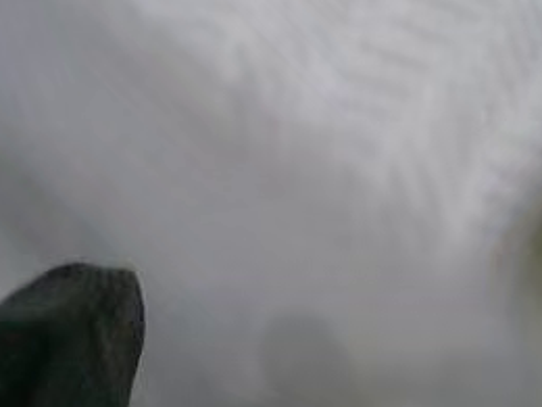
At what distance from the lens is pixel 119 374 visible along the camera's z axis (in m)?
0.100

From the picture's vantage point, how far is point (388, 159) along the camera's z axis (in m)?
0.321

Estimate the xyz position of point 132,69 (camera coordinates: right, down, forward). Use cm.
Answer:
(-5.0, -4.9, 31.6)

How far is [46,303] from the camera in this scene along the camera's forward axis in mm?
85

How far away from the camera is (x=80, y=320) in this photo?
0.085 meters

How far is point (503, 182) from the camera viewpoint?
1.102ft

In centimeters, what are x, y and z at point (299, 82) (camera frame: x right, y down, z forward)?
(1.1, -4.7, 32.9)

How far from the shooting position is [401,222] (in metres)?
0.310

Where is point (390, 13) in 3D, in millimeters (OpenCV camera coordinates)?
(52, -81, 360)

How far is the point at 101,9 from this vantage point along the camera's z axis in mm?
330

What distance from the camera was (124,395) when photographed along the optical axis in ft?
0.340

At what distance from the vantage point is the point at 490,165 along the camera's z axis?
33.7 cm
